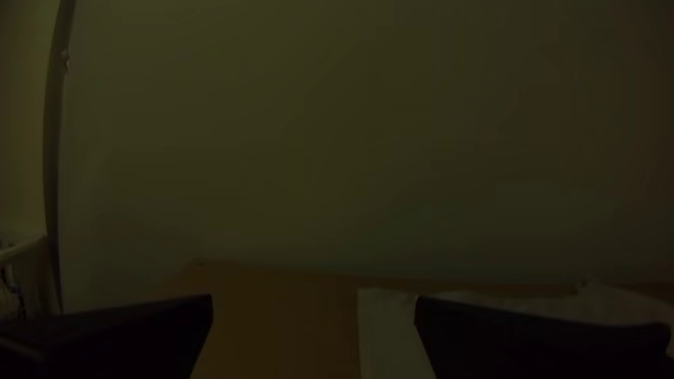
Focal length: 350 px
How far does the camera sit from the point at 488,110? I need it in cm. 55.3 cm.
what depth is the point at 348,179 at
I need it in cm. 56.9 cm.
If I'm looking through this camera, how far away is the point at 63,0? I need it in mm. 485 mm.
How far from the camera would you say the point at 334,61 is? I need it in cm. 54.1 cm.
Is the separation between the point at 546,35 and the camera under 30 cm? No.
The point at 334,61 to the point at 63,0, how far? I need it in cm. 62.5 cm.
